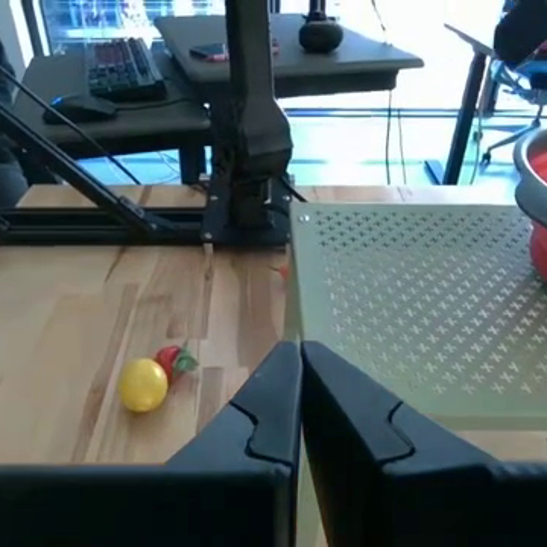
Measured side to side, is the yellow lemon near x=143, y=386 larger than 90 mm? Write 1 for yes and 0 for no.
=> 0
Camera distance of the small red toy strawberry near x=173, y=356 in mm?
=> 458 mm.
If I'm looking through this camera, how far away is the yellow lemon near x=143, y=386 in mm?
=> 419 mm.
